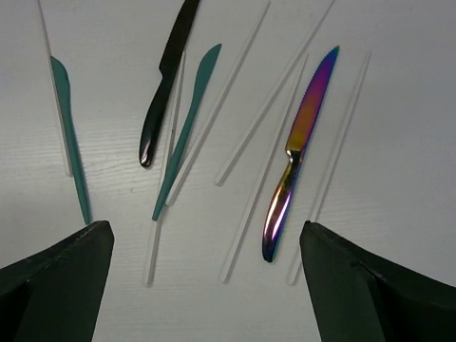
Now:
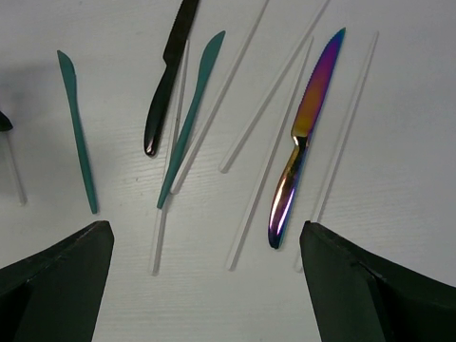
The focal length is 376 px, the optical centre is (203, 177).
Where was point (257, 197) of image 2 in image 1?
[252, 210]
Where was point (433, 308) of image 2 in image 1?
on the gripper
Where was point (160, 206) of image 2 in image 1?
[155, 218]
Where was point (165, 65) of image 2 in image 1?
[161, 76]
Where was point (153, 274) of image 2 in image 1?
[147, 285]
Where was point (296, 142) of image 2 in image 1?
[290, 158]
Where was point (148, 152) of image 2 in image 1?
[143, 163]
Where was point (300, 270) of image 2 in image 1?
[293, 281]
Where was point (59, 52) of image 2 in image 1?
[52, 58]
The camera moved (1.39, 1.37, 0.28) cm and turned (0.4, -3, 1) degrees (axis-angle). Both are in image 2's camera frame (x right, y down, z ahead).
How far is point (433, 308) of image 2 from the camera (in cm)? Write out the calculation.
Same point in image 1: it moves with the camera, so can't triangulate
Estimated depth ≈ 6.2 cm
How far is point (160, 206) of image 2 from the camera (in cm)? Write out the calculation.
Same point in image 1: (155, 218)
Lens distortion: small
Corrected for the turn = (155, 218) rotated by (-0.4, 3, -1) degrees = (176, 221)
Shift in x = 176 - 160 = 16 px
Pixels from centre = 176 - 203 = -27 px
Depth = (focal length × move right - pixels from centre × move ahead) / shift = (376 × 1.39 - (-27) × 0.28) / 16 = (522.64 - (-7.56)) / 16 = 530.2 / 16 = 33.1 cm
